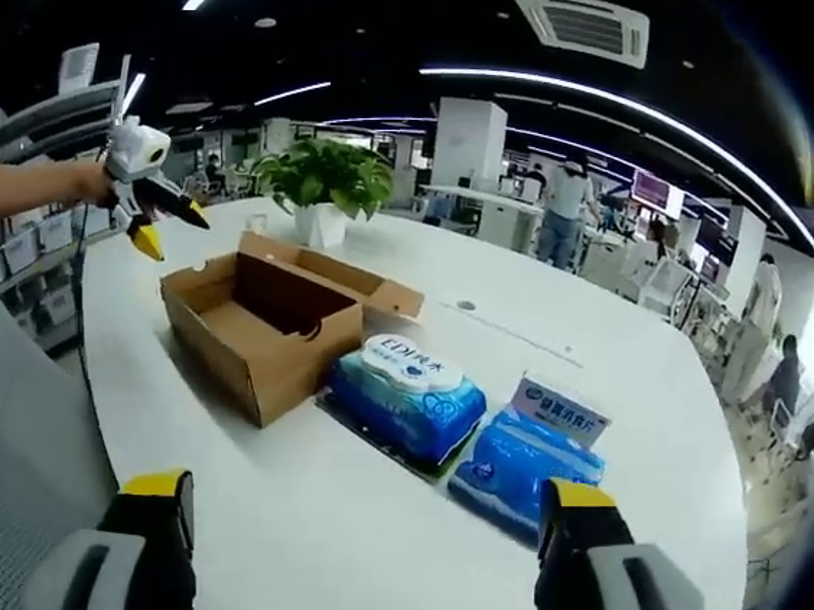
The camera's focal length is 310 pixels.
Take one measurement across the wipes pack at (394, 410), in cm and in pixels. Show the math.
Real span ≈ 10.1 cm
Edge pixels: (375, 440), (431, 356)
Span in the image = √((431 - 375)² + (440 - 356)²) = 101 px
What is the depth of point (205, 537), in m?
0.18
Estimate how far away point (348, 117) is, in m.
5.20
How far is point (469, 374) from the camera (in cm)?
38.9
